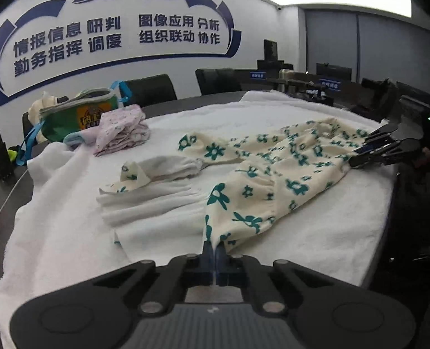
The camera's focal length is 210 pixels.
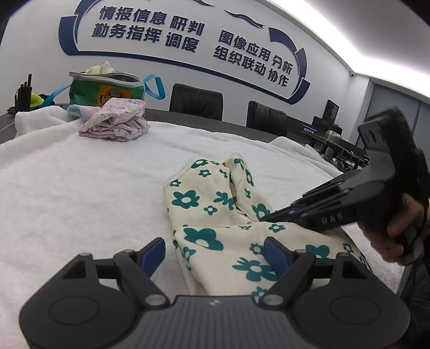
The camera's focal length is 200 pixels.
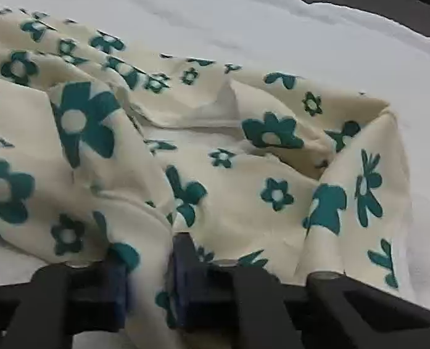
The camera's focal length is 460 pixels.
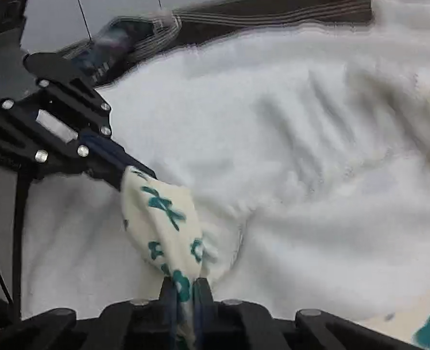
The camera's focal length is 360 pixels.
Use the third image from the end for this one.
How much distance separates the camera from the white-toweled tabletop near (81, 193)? The depth of the white-toweled tabletop near (81, 193) is 0.20 m.
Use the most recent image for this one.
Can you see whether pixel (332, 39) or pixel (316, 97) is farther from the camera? Between pixel (316, 97) and pixel (332, 39), the one that lies farther from the camera is pixel (332, 39).
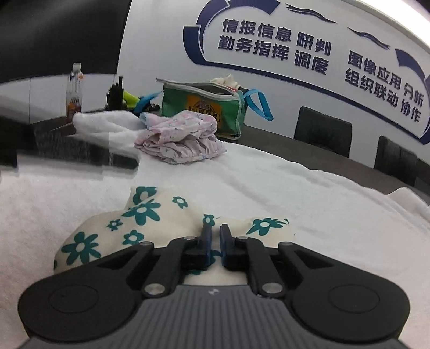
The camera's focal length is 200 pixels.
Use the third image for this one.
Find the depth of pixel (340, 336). The distance from the camera to pixel (340, 336) is 0.07 m.
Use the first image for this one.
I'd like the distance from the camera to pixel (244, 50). Pixel (244, 50) sits 3.48 m from the camera.
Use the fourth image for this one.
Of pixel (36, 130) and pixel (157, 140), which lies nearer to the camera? Of pixel (36, 130) and pixel (157, 140), the camera is closer to pixel (36, 130).
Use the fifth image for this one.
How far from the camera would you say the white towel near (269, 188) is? The camera's distance to the white towel near (269, 188) comes out to 0.35 m.
